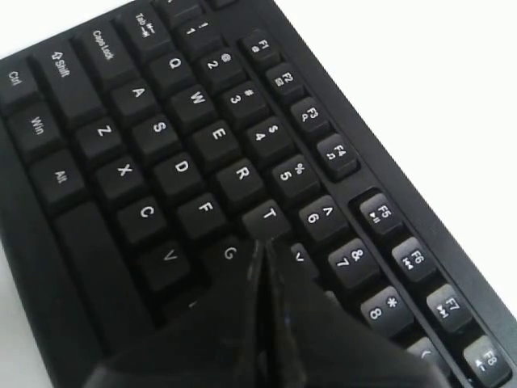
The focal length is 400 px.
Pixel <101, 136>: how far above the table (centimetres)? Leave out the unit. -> 1.5
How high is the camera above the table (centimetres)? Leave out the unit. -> 15.4
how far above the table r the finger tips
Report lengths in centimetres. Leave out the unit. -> 3.0
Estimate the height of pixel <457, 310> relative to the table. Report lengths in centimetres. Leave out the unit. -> 1.6
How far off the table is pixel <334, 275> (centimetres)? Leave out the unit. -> 1.5
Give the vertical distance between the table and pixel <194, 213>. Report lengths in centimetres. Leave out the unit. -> 1.5
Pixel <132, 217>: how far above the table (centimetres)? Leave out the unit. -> 1.5
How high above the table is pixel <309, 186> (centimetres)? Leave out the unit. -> 1.5
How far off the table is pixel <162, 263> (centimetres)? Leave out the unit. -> 1.5
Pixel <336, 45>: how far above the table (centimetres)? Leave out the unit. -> 0.0
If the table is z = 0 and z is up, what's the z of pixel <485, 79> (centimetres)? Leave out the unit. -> 0.0
